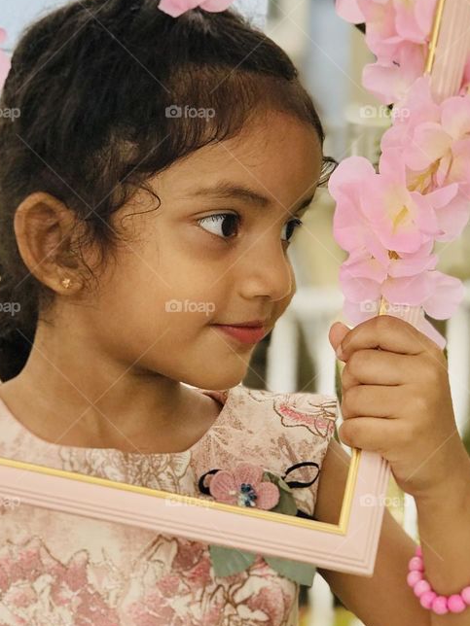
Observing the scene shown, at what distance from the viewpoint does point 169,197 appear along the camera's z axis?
2.41 feet

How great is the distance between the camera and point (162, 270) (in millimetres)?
743

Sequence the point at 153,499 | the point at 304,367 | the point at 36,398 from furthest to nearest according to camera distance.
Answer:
the point at 304,367
the point at 36,398
the point at 153,499

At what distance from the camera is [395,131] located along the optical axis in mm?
692

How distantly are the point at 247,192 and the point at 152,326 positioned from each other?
0.32 feet

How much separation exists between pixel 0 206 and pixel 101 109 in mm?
87

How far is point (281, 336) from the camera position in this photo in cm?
123

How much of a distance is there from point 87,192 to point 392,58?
0.63 feet

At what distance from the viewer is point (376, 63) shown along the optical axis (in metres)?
0.72

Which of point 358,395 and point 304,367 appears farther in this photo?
point 304,367

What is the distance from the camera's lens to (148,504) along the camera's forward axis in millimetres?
705

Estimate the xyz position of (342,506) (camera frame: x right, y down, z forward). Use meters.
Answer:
(0.06, 0.11, 0.77)

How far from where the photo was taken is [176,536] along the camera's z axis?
0.76 m

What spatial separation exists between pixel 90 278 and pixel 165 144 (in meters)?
0.10

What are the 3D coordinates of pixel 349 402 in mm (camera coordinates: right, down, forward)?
(63, 49, 718)

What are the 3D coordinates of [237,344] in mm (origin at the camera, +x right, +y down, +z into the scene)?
(2, 18, 749)

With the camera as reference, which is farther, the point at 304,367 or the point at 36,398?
the point at 304,367

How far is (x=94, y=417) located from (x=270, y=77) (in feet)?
0.80

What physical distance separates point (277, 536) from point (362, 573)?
64 millimetres

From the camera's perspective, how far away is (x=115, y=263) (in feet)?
2.49

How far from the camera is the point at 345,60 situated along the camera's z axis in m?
0.83

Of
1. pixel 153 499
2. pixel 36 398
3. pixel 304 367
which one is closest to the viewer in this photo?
pixel 153 499
